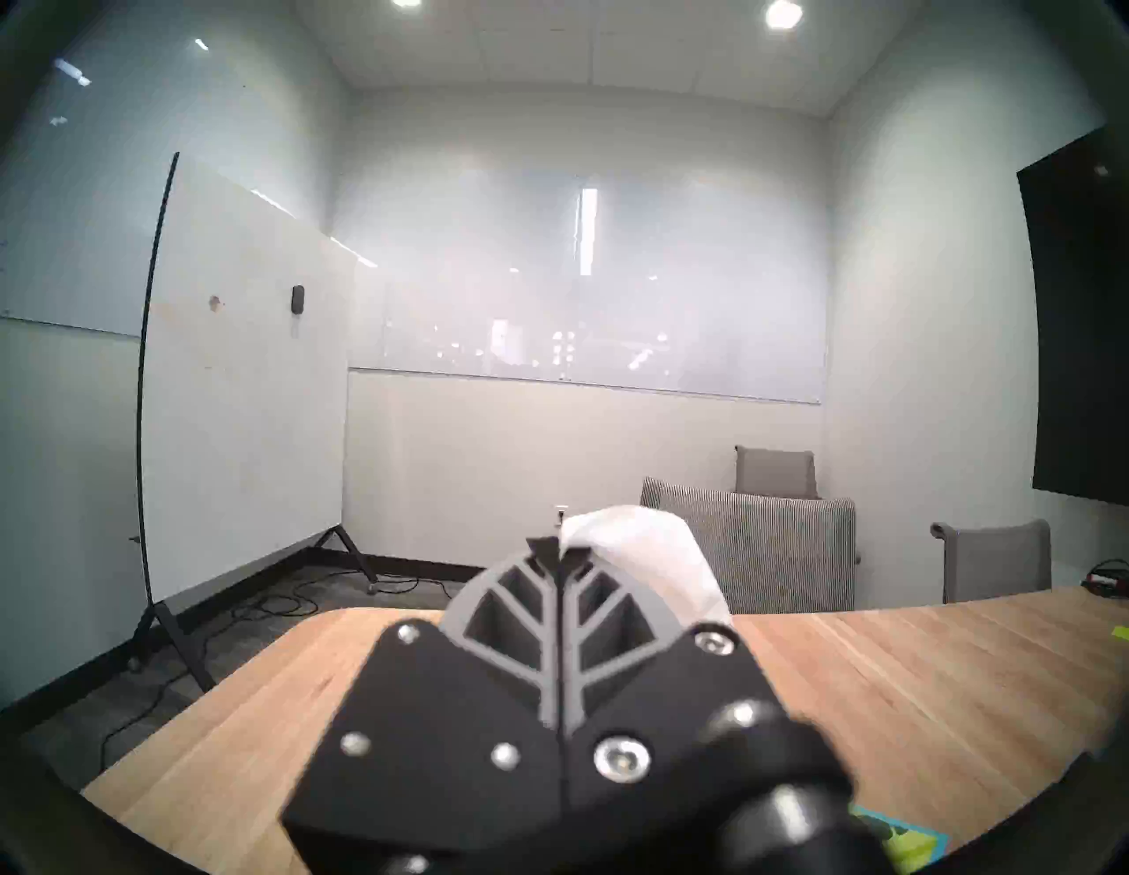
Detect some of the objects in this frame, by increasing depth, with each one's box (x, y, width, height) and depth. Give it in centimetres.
1. striped gray chair: [640, 478, 216, 135], 84.8 cm
2. rolling whiteboard: [140, 154, 217, 447], 152.7 cm
3. black cable: [99, 570, 354, 204], 192.6 cm
4. rolling whiteboard: [350, 165, 478, 238], 231.1 cm

